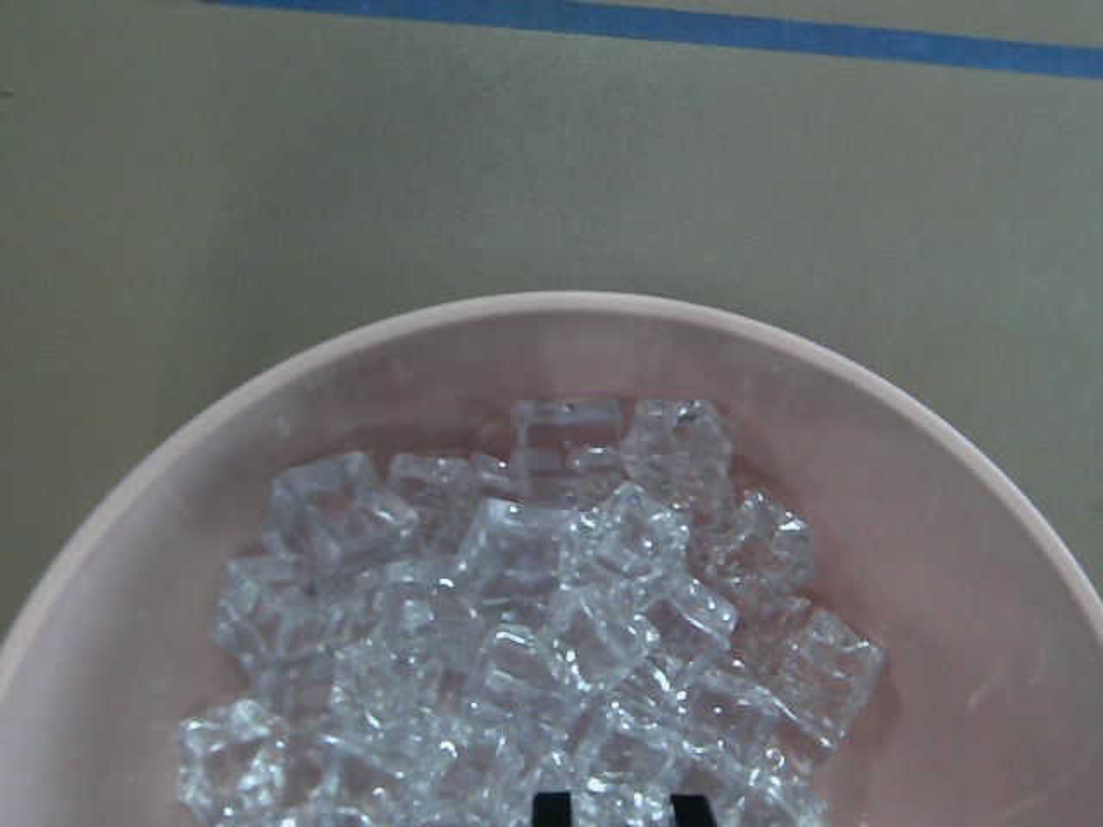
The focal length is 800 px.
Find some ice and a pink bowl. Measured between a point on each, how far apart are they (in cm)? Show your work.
Ice: pixel (676, 448), depth ≈ 17.3 cm
Pink bowl: pixel (978, 731), depth ≈ 16.7 cm
Gap across the image ≈ 8.6 cm
Depth gap = 17.3 − 16.7 = 0.6 cm
Straight-line distance = √(gap across the image² + depth gap²) = √(8.6² + 0.6²) = 8.6 cm
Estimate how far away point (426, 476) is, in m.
0.180
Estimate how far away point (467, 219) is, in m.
0.238
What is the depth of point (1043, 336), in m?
0.244
